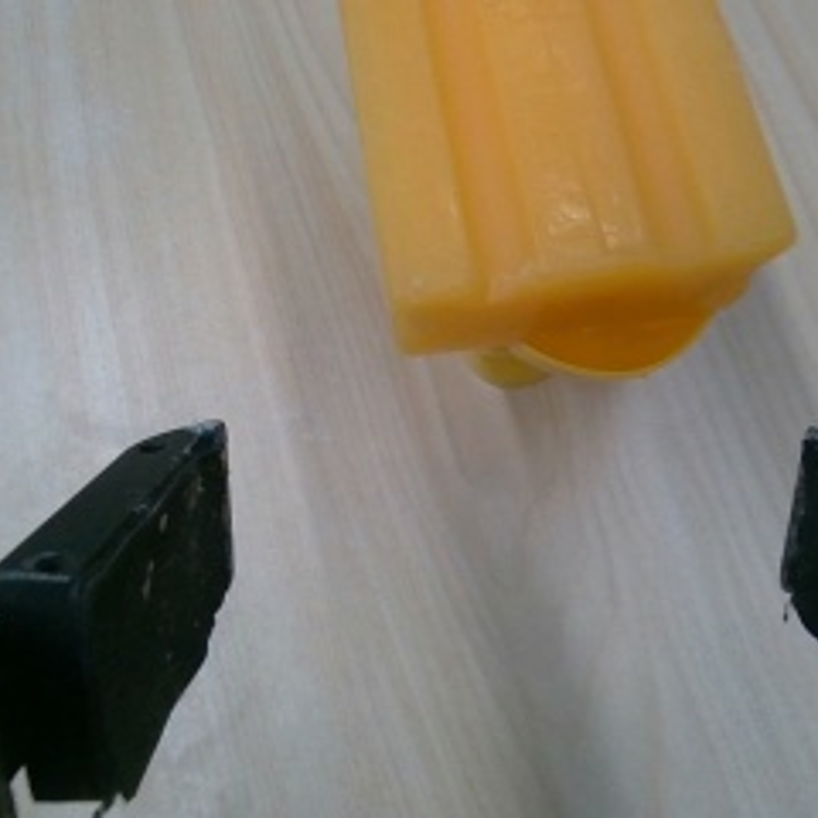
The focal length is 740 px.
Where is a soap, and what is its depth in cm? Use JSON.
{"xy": [577, 206], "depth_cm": 12.7}
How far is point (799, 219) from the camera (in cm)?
22.3
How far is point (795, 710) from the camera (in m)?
0.184
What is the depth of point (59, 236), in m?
0.224
